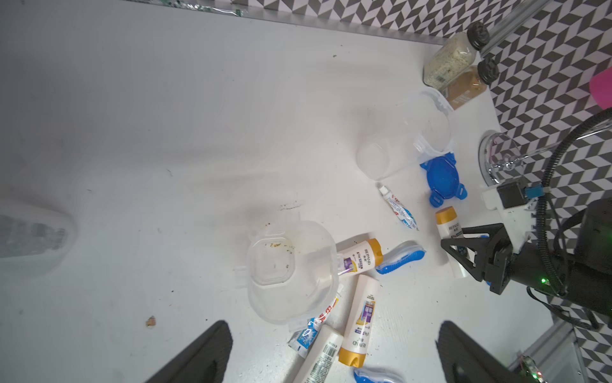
Ignoring left-right and up-down, how far ahead of the fingers along the gripper's pointing direction is the gold cap at (x=445, y=216)? Give it in mm. Format: JSON
=> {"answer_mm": 278}
The gold cap at (x=445, y=216) sideways from the fingers: how far? Give it in mm. Format: JSON Count left as positive.
=> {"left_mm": -217}
